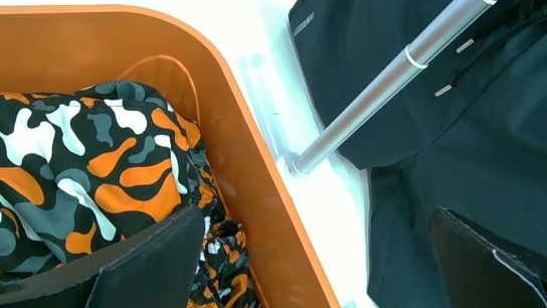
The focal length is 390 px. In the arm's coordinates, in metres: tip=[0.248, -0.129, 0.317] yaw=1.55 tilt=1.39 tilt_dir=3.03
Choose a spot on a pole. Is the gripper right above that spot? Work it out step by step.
Pole: at (457, 22)
Spot straight below the gripper: (209, 304)
Error right in the picture ≈ 0.110 m
Error up in the picture ≈ 0.170 m
Picture right, in the arm's axes = (cos(yaw), sin(yaw)) = (cos(1.55), sin(1.55)) = (0.021, 1.000)
Picture up, in the arm's axes = (-sin(yaw), cos(yaw)) = (-1.000, 0.021)
Move = error right × picture right + error up × picture up = 0.110 × (0.021, 1.000) + 0.170 × (-1.000, 0.021) = (-0.168, 0.114) m
New position = tip + move = (0.248, -0.129) + (-0.168, 0.114) = (0.080, -0.015) m
Length of the move = √((-0.168)² + 0.114²) = 0.203 m
Lined up (within 0.02 m)? 0.203 ≥ 0.02, so no
